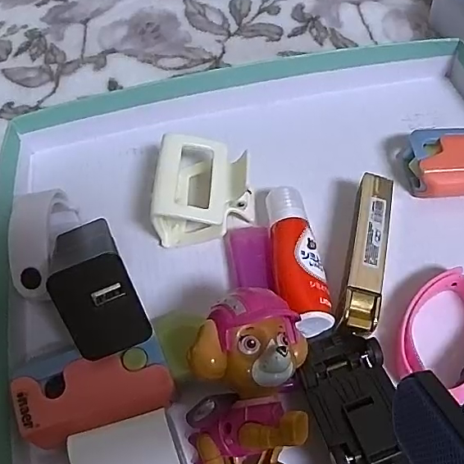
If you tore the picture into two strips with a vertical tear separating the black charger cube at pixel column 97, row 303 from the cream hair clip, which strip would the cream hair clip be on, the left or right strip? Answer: Right.
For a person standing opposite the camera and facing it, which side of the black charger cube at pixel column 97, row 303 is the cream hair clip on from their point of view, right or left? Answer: Left.
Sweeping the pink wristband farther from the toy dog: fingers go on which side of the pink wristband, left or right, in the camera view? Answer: Left.
